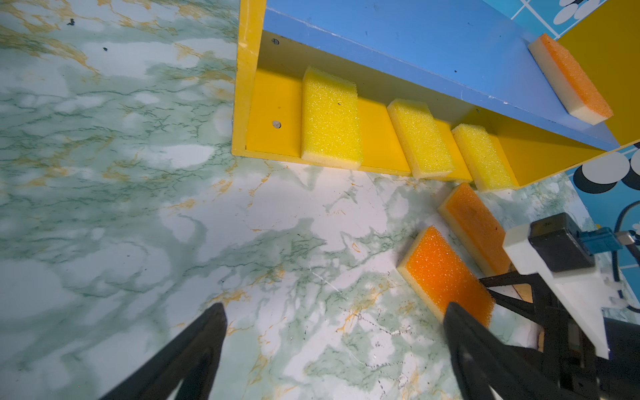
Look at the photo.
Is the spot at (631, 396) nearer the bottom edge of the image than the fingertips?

yes

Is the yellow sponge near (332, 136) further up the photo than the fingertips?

yes

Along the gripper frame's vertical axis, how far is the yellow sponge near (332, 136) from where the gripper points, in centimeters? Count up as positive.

2.2

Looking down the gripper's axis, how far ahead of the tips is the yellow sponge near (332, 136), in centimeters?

18.8

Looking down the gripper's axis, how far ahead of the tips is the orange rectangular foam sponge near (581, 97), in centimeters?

22.1

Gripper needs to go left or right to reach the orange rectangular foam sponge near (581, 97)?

right

